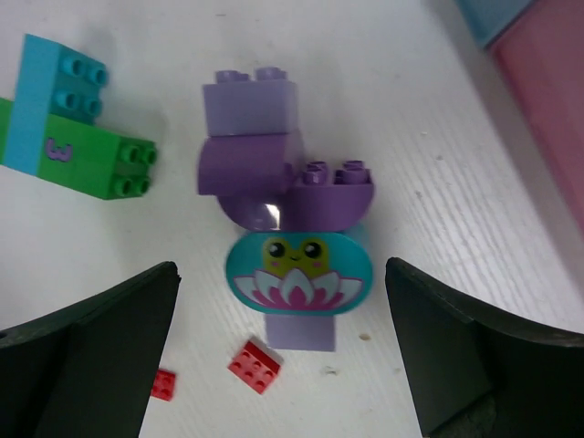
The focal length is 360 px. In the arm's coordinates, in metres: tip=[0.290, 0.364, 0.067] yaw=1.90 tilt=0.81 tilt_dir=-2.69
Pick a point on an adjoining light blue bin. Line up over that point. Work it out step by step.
Adjoining light blue bin: at (487, 17)
Spot straight below the gripper: (281, 268)
Error right in the image ~ 0.086 m
Error up in the image ~ 0.104 m
Image right, in the arm's axes = (cos(yaw), sin(yaw)) = (cos(1.90), sin(1.90)) = (-0.323, 0.946)
Image up, in the arm's axes = (-sin(yaw), cos(yaw)) = (-0.946, -0.323)
Move = error right * image right + error up * image up = 0.086 * (-0.323, 0.946) + 0.104 * (-0.946, -0.323) = (-0.126, 0.048) m
New position = tip + move = (0.290, 0.364) + (-0.126, 0.048) = (0.164, 0.412) m
Distance to move = sqrt((-0.126)**2 + 0.048**2) = 0.135 m
Lined up to begin with (within 0.02 m)? 0.135 >= 0.02, so no
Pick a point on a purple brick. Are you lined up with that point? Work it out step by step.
Purple brick: at (242, 105)
Spot straight below the gripper: (281, 268)
Error right in the image ~ -0.012 m
Error up in the image ~ 0.064 m
Image right, in the arm's axes = (cos(yaw), sin(yaw)) = (cos(1.90), sin(1.90)) = (-0.323, 0.946)
Image up, in the arm's axes = (-sin(yaw), cos(yaw)) = (-0.946, -0.323)
Move = error right * image right + error up * image up = -0.012 * (-0.323, 0.946) + 0.064 * (-0.946, -0.323) = (-0.057, -0.032) m
New position = tip + move = (0.290, 0.364) + (-0.057, -0.032) = (0.233, 0.332) m
Distance to move = sqrt((-0.057)**2 + (-0.032)**2) = 0.065 m
Lined up (within 0.02 m)? 0.065 >= 0.02, so no
